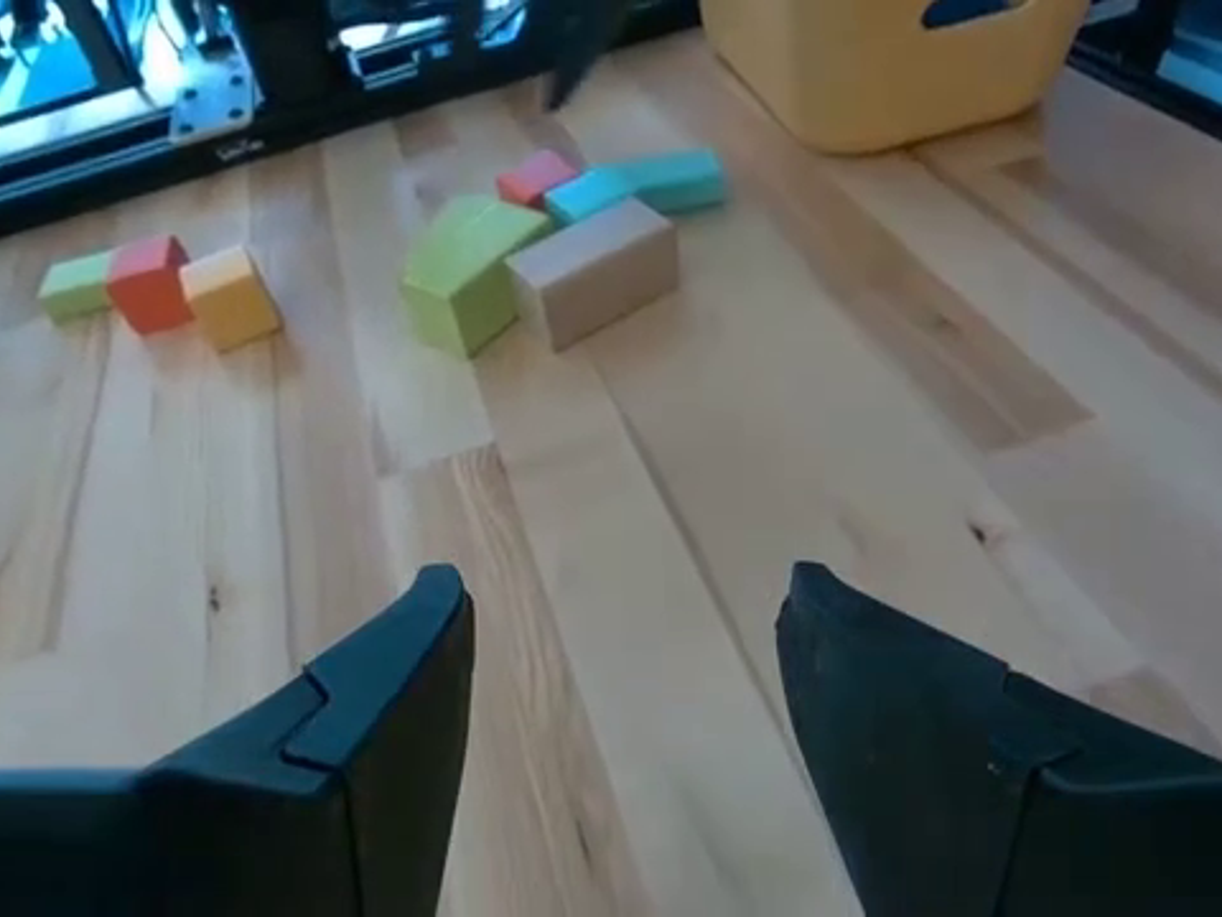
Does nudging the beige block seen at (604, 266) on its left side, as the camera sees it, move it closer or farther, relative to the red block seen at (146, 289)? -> farther
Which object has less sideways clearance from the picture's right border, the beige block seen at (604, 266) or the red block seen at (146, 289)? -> the beige block
